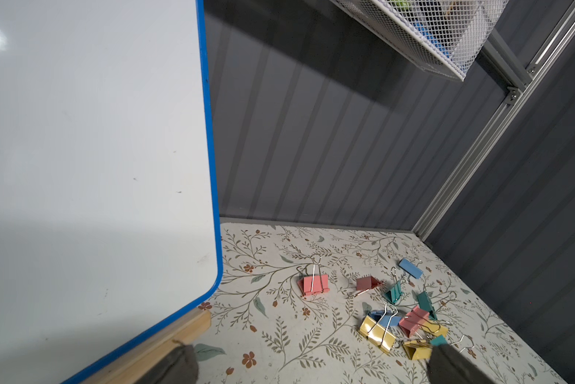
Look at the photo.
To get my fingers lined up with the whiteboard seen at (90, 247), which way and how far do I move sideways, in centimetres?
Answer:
Left by 12.2 cm
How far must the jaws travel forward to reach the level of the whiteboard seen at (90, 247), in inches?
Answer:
2.1 in
